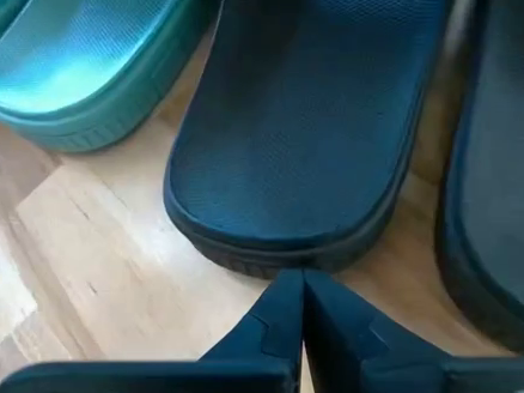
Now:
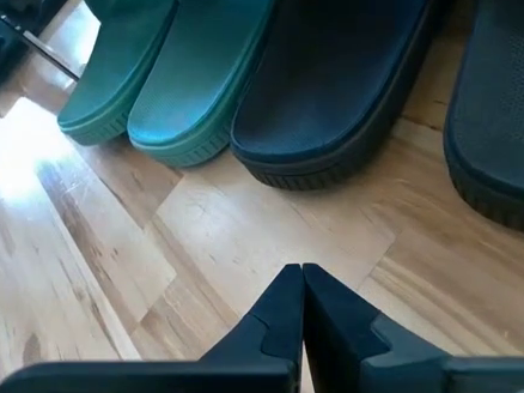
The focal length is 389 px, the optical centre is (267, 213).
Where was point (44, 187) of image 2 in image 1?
out of view
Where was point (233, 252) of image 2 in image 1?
[125, 284]
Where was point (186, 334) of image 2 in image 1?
out of view
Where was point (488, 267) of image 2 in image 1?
hidden
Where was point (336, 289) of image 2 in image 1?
on the gripper
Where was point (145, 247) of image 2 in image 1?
out of view
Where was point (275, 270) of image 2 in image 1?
[182, 318]
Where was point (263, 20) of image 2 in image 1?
out of view
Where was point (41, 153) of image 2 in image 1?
out of view
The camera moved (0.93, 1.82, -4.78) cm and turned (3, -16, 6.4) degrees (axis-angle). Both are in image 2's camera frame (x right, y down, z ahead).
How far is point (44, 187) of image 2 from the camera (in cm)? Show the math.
In image 1: out of view, so can't triangulate
Depth ~ 34.0 cm
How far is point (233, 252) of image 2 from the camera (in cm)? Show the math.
In image 1: (125, 284)
Lens distortion: small
With the camera's turn undone = (125, 284) rotated by (-3, 16, -6.4) degrees = (248, 310)
Parallax in y = 310 - 252 = 58 px
Pixels from centre = 310 - 213 = 97 px
Depth = (focal length * move down - pixels from centre * move ahead) / parallax = (389 * 1.82 - 97 * (-4.78)) / 58 = (707.98 - (-463.66)) / 58 = 1171.64 / 58 = 20.2 cm
